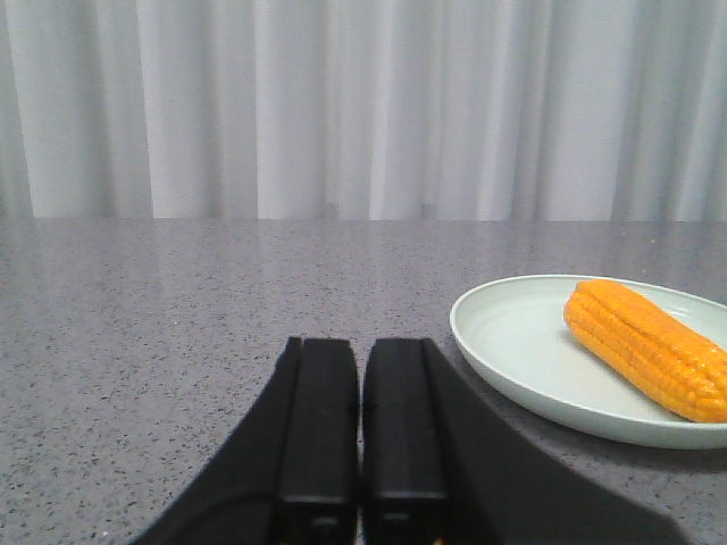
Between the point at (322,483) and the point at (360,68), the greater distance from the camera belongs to the point at (360,68).
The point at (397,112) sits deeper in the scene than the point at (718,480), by 43.8 centimetres.
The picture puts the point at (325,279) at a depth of 50.7 centimetres.
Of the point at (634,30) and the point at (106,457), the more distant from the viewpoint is the point at (634,30).
